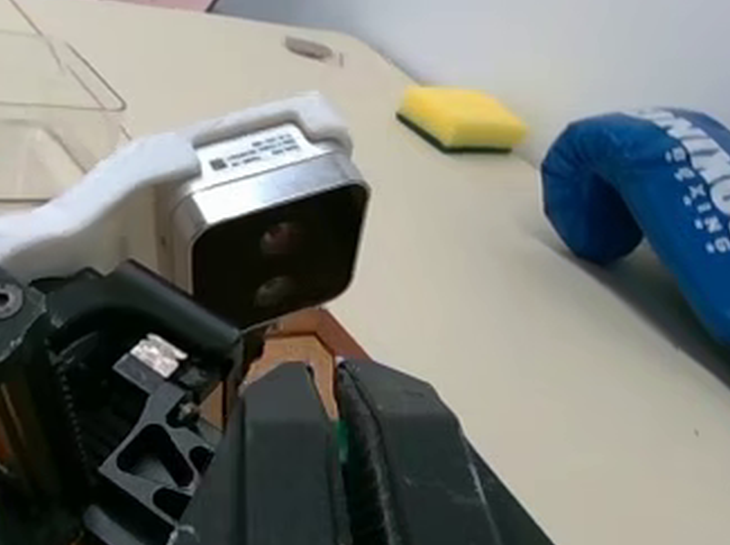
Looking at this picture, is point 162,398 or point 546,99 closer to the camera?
point 162,398

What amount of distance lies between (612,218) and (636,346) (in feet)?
0.33

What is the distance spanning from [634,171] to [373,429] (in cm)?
51.0

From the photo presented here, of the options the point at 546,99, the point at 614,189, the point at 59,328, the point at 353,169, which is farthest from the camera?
the point at 546,99

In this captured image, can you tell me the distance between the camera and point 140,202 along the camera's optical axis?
165 mm

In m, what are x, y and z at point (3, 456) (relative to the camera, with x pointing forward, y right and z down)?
(0.126, -0.054, 0.028)

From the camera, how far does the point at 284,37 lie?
2.699 feet

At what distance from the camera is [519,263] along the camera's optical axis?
583mm

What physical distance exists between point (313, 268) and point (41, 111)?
303 mm

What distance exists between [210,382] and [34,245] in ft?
0.13

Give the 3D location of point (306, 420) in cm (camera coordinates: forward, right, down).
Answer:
(7.8, -0.5, 1.3)

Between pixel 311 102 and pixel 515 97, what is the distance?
633 mm

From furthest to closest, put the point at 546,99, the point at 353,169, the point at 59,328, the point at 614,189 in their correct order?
1. the point at 546,99
2. the point at 614,189
3. the point at 353,169
4. the point at 59,328

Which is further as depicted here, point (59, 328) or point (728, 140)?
point (728, 140)

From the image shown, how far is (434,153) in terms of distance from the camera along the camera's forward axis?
0.70m

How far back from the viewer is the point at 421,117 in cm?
71.9

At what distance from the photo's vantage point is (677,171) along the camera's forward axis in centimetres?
55.3

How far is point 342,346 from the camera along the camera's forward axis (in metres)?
0.40

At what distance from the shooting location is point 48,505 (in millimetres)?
133

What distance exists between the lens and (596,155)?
0.57m

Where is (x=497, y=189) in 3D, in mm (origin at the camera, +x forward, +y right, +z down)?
(684, 97, -61)

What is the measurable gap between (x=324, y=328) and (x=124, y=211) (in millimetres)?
246

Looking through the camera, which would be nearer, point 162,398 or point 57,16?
point 162,398
